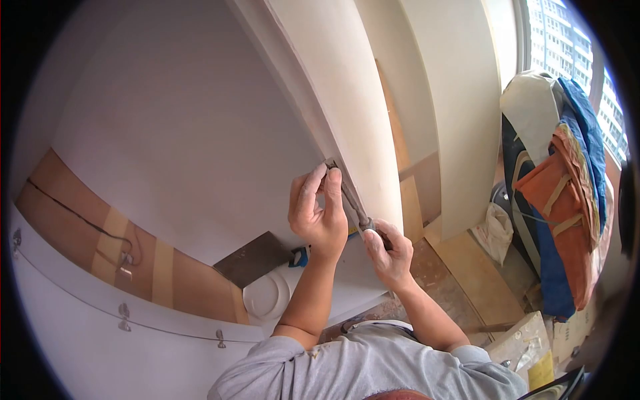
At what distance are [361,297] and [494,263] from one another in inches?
44.55

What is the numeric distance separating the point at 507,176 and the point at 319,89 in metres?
1.444

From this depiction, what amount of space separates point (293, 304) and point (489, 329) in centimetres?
158.0

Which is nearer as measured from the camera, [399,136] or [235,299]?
[399,136]

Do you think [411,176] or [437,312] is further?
[411,176]

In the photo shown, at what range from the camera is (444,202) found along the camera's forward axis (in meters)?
1.179

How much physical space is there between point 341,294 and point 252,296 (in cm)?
66.1

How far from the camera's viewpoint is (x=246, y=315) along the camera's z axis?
130.3 centimetres

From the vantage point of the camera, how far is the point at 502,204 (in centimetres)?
129.7

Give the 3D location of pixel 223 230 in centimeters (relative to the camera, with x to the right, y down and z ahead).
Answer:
(-67.2, 16.4, 128.8)

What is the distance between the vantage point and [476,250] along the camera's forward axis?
1.282 meters

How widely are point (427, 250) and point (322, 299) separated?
1475 millimetres

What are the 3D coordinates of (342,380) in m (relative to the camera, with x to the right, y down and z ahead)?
(0.028, 0.227, 0.196)

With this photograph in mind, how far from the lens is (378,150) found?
0.294 meters

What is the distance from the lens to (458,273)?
50.72 inches

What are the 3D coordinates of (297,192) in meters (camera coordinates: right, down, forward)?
(-0.033, -0.021, 0.288)

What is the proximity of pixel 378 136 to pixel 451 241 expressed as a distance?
1595mm

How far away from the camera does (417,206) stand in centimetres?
132.5

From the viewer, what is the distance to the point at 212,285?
1178 millimetres

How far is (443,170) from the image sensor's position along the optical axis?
0.997m
